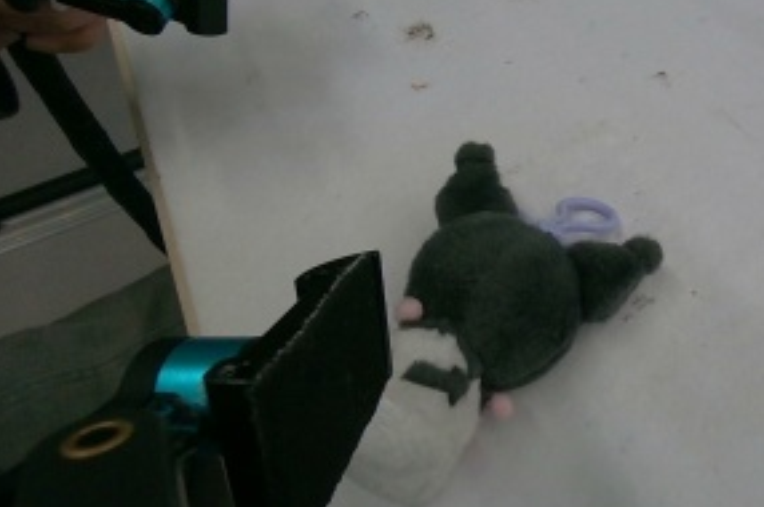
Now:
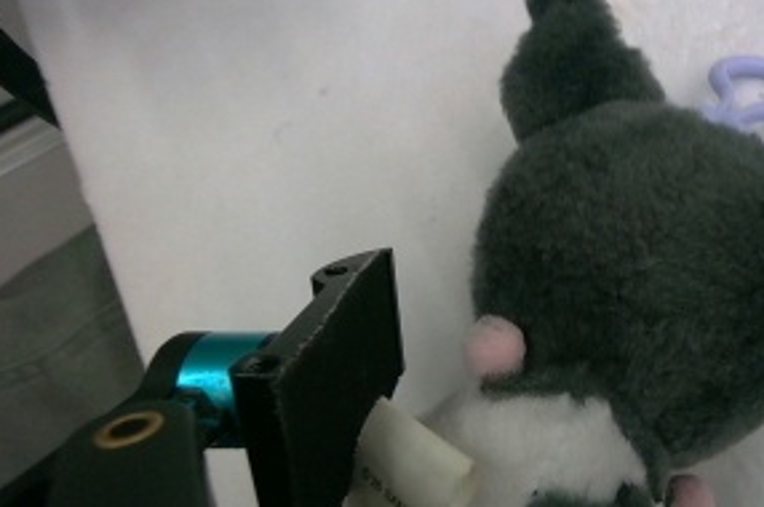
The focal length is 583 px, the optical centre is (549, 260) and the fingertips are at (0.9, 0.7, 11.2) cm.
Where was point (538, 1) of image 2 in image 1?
[459, 160]
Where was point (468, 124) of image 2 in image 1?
[420, 220]
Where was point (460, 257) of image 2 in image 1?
[403, 276]
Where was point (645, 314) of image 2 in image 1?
[474, 298]
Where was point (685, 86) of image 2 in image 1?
[549, 211]
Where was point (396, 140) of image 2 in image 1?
[377, 227]
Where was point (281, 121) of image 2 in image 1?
[309, 212]
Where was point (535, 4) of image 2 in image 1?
[458, 161]
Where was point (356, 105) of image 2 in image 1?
[356, 205]
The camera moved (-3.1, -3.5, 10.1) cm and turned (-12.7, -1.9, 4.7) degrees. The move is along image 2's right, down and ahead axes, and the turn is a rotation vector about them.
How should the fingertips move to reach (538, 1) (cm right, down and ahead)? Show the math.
Match in image 1: (459, 160)
Lens distortion: small
Without the rotation = (459, 160) rotated by (12.7, 1.9, -4.7) degrees = (460, 28)
Disparity in x = 460 - 538 = -78 px
Pixels from centre = 460 - 549 = -89 px
Depth = (focal length × move right - pixels from centre × move ahead) / disparity = (583 × (-3.1) - (-89) × 10.1) / (-78) = (-1807.3 - (-898.9)) / (-78) = -908.4 / (-78) = 11.6 cm
Right of the camera = (x - centre x) × depth / focal length = (538 - 549) × 11.6 / 583 = -0.2 cm
Down from the camera = (y - centre y) × depth / focal length = (1 - 260) × 11.6 / 583 = -5.2 cm
From the fingertips = (right, down, depth) - fingertips = (-0.2, -5.2, 11.6) - (0.9, 0.7, 11.2) = (-1.1, -5.9, 0.4) cm
Between the fingers? no
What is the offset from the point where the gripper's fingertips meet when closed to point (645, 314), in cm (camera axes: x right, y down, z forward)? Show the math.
Match in image 1: (474, 298)
Lens distortion: small
Without the rotation = (474, 298) rotated by (12.7, 1.9, -4.7) degrees = (491, 174)
Disparity in x = 491 - 645 = -154 px
Pixels from centre = 491 - 549 = -58 px
Depth = (focal length × move right - pixels from centre × move ahead) / disparity = (583 × (-3.1) - (-58) × 10.1) / (-154) = (-1807.3 - (-585.8)) / (-154) = -1221.5 / (-154) = 7.9 cm
Right of the camera = (x - centre x) × depth / focal length = (645 - 549) × 7.9 / 583 = 1.3 cm
Down from the camera = (y - centre y) × depth / focal length = (314 - 260) × 7.9 / 583 = 0.7 cm
From the fingertips = (right, down, depth) - fingertips = (1.3, 0.7, 7.9) - (0.9, 0.7, 11.2) = (0.4, 0.0, -3.3) cm
Between the fingers? maybe
